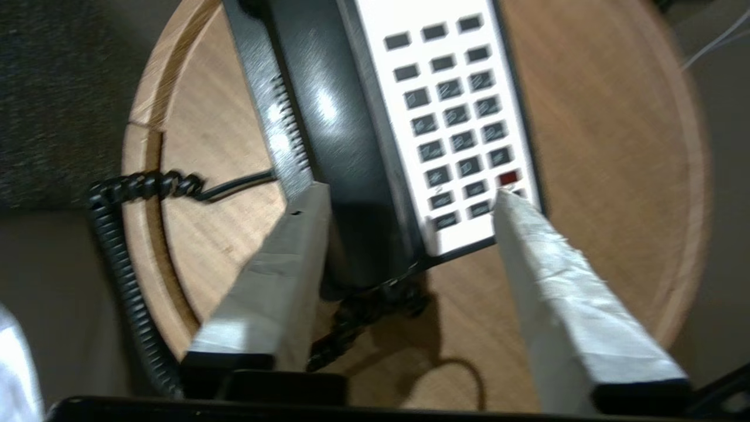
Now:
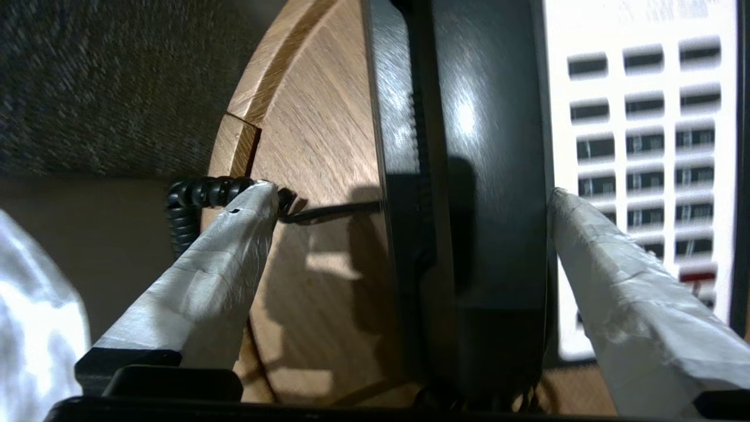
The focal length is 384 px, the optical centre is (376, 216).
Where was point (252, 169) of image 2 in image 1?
[163, 164]
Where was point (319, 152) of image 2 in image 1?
[217, 143]
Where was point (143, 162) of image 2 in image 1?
[58, 194]
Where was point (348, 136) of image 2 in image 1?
[239, 126]
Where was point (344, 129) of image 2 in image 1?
[234, 121]
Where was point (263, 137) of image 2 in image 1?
[167, 138]
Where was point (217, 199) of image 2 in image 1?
[136, 193]
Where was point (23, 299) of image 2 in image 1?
out of view
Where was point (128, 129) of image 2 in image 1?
[36, 163]
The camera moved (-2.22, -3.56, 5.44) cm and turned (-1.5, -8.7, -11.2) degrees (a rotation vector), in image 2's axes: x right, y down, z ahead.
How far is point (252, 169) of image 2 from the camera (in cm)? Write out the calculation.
Same point in image 1: (163, 164)
Lens distortion: small
Without the rotation = (163, 164) rotated by (1.5, 8.7, 11.2) degrees = (247, 125)
Shift in y = 125 - 169 = -44 px
Pixels from centre = 125 - 216 = -91 px
Depth = (focal length * move down - pixels from centre * move ahead) / shift = (384 * (-3.56) - (-91) * 5.44) / (-44) = (-1367.04 - (-495.04)) / (-44) = -872 / (-44) = 19.8 cm
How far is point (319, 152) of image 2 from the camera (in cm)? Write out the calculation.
Same point in image 1: (217, 143)
Lens distortion: small
Without the rotation = (217, 143) rotated by (1.5, 8.7, 11.2) degrees = (298, 113)
Shift in y = 113 - 152 = -39 px
Pixels from centre = 113 - 216 = -103 px
Depth = (focal length * move down - pixels from centre * move ahead) / shift = (384 * (-3.56) - (-103) * 5.44) / (-39) = (-1367.04 - (-560.32)) / (-39) = -806.72 / (-39) = 20.7 cm
